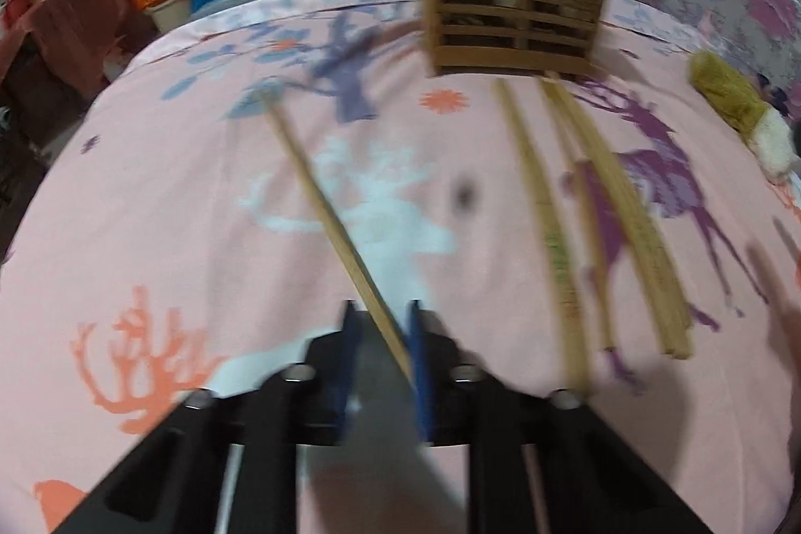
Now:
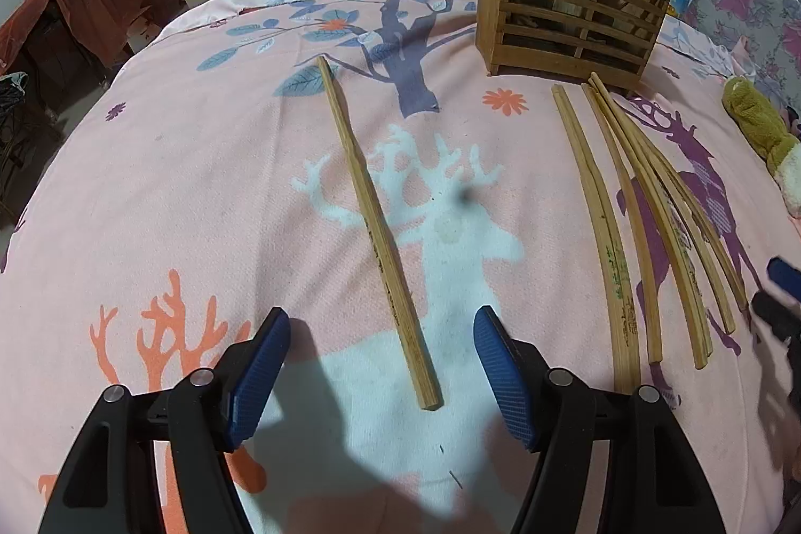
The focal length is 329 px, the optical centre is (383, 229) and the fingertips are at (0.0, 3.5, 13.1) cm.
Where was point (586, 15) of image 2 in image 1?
[524, 6]
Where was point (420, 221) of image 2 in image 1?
[352, 223]
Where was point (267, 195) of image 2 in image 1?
[216, 212]
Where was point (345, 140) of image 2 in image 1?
[287, 154]
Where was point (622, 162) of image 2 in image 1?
[570, 147]
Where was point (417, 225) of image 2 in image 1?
[350, 228]
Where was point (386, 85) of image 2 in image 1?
[326, 98]
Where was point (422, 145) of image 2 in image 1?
[356, 152]
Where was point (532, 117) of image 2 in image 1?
[471, 113]
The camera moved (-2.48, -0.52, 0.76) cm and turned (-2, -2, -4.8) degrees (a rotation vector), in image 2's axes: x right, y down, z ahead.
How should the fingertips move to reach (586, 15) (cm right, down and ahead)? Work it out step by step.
Match in image 1: (524, 6)
Lens distortion: too large to triangulate
Estimated depth ≈ 16.4 cm
Right of the camera ≈ 14.5 cm
Down from the camera ≈ -15.3 cm
From the fingertips = (right, down, depth) - fingertips = (14.5, -15.3, 16.4) - (0.0, 3.5, 13.1) = (14.5, -18.8, 3.3) cm
Between the fingers? no
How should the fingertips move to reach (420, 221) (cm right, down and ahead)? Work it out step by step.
Match in image 1: (352, 223)
Lens distortion: small
Without the rotation = (352, 223) rotated by (2, 2, 4.8) degrees = (365, 209)
Parallax in x = 365 - 420 = -55 px
Pixels from centre = 365 - 383 = -18 px
Depth = (focal length * move right - pixels from centre * move ahead) / parallax = (329 * (-2.48) - (-18) * 0.76) / (-55) = (-815.92 - (-13.68)) / (-55) = -802.24 / (-55) = 14.6 cm
Right of the camera = (x - centre x) * depth / focal length = (420 - 383) * 14.6 / 329 = 1.6 cm
Down from the camera = (y - centre y) * depth / focal length = (221 - 229) * 14.6 / 329 = -0.4 cm
From the fingertips = (right, down, depth) - fingertips = (1.6, -0.4, 14.6) - (0.0, 3.5, 13.1) = (1.6, -3.9, 1.5) cm
Between the fingers? no
